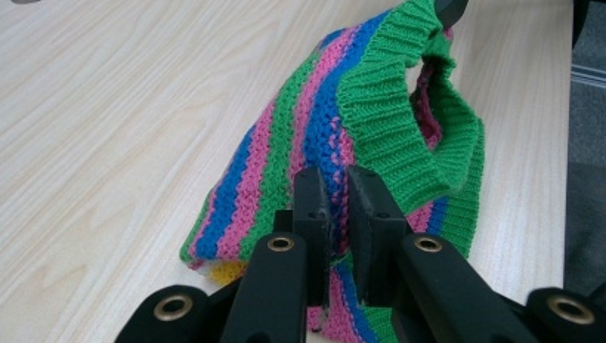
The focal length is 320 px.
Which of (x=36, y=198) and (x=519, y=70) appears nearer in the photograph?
(x=36, y=198)

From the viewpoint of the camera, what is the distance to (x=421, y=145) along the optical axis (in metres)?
0.112

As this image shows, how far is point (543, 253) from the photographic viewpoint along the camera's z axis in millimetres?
166

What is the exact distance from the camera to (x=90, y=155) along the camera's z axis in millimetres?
221

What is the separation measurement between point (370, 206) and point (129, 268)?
0.157m

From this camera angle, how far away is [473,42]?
25.7 centimetres

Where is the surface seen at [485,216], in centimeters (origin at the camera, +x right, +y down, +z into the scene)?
(10.3, 2.5, 17.9)

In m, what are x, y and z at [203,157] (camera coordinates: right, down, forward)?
(-0.067, -0.009, 0.214)

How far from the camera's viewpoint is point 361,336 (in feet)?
0.450

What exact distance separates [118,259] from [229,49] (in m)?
0.183

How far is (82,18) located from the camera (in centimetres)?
31.0

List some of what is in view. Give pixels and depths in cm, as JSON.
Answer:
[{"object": "green ribbed cuff", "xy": [385, 107], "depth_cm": 10.4}]

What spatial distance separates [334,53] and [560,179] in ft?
0.533

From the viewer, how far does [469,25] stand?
0.267m

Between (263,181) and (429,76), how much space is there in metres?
0.094

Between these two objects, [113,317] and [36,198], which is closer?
[113,317]

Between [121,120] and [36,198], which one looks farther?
[121,120]

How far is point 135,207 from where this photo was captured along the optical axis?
0.648 ft
